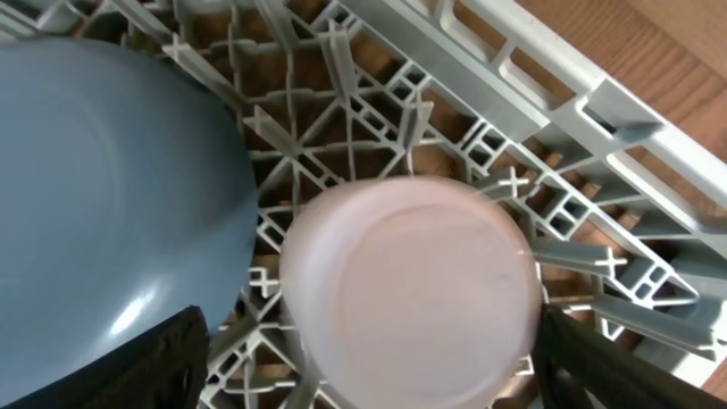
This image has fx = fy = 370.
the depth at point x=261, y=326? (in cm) 23.7 cm
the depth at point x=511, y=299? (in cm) 8.3 cm
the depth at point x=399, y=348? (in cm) 8.1 cm
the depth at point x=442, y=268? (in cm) 8.3 cm
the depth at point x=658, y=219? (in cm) 21.4 cm
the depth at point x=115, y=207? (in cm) 15.3 cm
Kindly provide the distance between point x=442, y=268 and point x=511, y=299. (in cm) 1.7 cm
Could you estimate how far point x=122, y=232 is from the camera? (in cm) 15.3 cm
